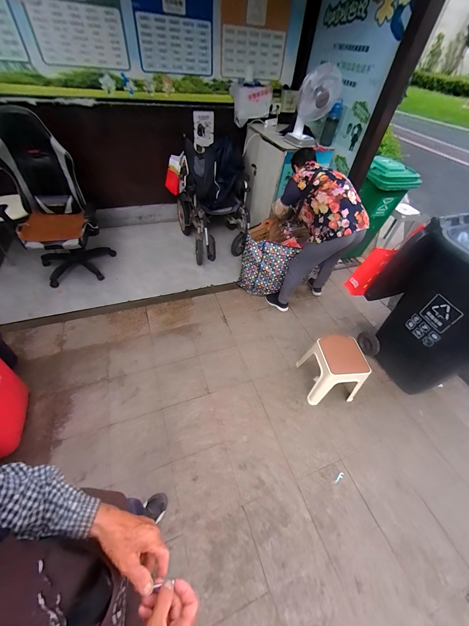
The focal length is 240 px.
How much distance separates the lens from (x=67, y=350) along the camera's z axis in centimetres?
165.1

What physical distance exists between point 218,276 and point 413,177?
1.778 meters

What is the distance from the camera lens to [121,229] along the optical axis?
2552 millimetres

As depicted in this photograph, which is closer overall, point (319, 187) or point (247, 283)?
point (319, 187)

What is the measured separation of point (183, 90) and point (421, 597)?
137.49 inches

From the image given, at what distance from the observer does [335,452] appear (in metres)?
1.379

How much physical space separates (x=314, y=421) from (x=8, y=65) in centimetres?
240.9

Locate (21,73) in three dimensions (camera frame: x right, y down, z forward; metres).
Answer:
(-1.033, -1.162, 1.160)

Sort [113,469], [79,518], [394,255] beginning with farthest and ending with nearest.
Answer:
1. [394,255]
2. [113,469]
3. [79,518]

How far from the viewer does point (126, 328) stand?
183.9cm

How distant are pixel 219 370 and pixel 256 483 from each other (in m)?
0.693

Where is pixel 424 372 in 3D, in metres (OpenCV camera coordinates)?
(1.168, 0.364, 1.467)

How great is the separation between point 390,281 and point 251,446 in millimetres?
1336

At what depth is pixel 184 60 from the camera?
1.900m

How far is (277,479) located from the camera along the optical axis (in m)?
1.303

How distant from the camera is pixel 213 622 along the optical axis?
38.00 inches

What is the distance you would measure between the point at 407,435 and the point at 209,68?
3164 millimetres

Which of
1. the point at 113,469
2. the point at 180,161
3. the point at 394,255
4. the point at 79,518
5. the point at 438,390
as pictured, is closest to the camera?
the point at 79,518

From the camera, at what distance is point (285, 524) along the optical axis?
1.176 m

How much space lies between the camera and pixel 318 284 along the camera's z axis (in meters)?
2.192

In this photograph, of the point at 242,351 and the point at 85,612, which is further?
the point at 242,351

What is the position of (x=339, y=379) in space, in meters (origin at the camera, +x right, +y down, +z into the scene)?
(0.605, 0.386, 1.383)

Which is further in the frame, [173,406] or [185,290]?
[185,290]
